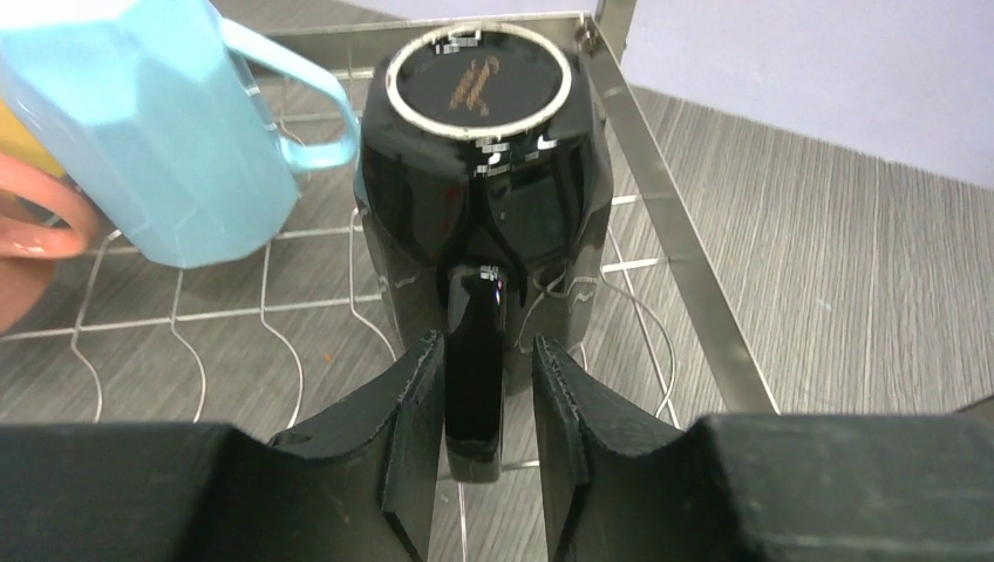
Q: If the black cup @ <484, 187> were nudged slightly leftward in the image, would it get farther sideways from the light blue cup @ <129, 88>?
A: No
Q: With left and right reversed by mistake, which of the pink mug @ <35, 245> or the black cup @ <484, 187> would be picked as 'the one on the right'?
A: The pink mug
Q: If the camera moved only as far as the pink mug @ <35, 245> is away, would it still fall short of the black cup @ <484, 187>?
A: No
